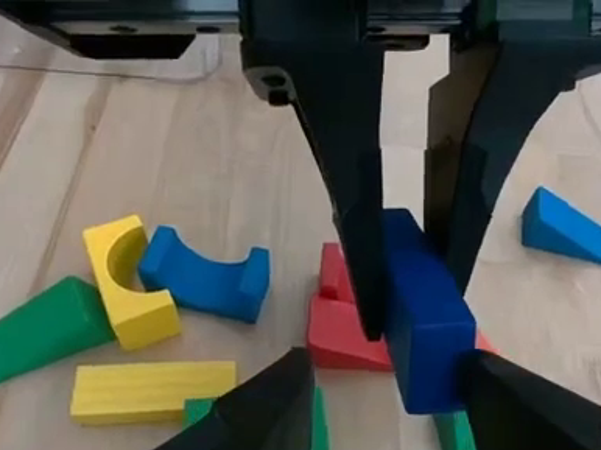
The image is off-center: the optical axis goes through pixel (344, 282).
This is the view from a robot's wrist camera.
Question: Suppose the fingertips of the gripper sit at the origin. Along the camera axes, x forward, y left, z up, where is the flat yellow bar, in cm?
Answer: 11.9, 9.9, -3.1

